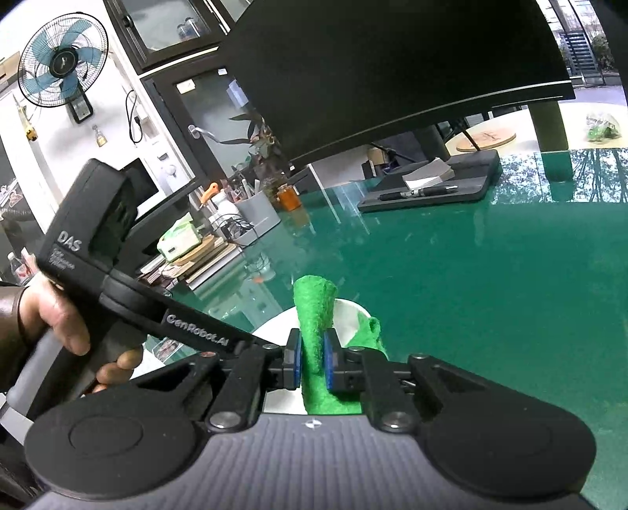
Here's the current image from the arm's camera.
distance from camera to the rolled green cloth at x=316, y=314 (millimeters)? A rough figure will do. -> The camera is separated from the rolled green cloth at x=316, y=314 by 136 mm.
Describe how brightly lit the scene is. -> The scene is brightly lit, with reflections on the glossy tabletop.
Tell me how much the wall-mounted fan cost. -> The photo can't show what the fan cost, so I can't tell.
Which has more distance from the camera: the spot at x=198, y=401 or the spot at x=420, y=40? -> Between the spot at x=420, y=40 and the spot at x=198, y=401, the object deeper in the scene is the spot at x=420, y=40.
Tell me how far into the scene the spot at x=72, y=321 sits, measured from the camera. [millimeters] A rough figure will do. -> The range from the camera to the spot at x=72, y=321 is 112 mm.
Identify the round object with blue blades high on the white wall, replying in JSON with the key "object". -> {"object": "fan"}
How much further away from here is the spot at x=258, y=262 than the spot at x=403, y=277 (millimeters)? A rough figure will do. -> The distance from the camera to the spot at x=258, y=262 exceeds that to the spot at x=403, y=277 by 253 mm.
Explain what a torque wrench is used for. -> A torque wrench is used to tighten a bolt or nut to a specific torque.
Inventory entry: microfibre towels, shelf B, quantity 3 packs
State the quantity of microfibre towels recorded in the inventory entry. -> The entry records 3 packs of microfibre towels.
